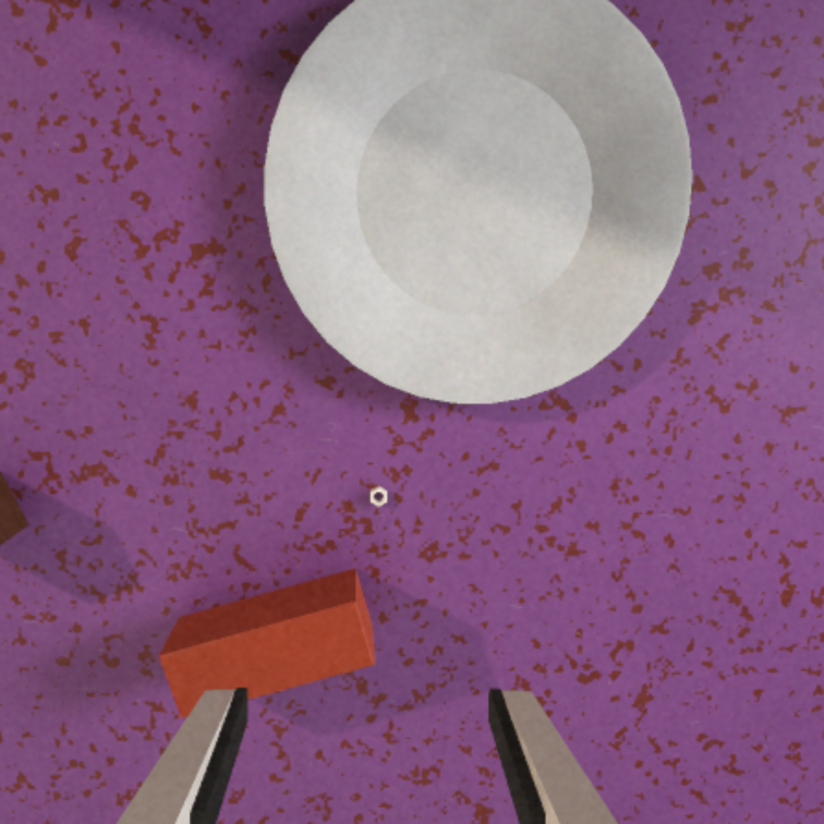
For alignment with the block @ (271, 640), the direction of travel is left.
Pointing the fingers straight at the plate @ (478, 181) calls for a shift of 60 mm right and 148 mm up.
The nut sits 282 mm from the gripper's fingertips.
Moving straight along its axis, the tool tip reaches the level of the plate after 274 mm.
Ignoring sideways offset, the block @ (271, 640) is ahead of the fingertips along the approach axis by 235 mm.
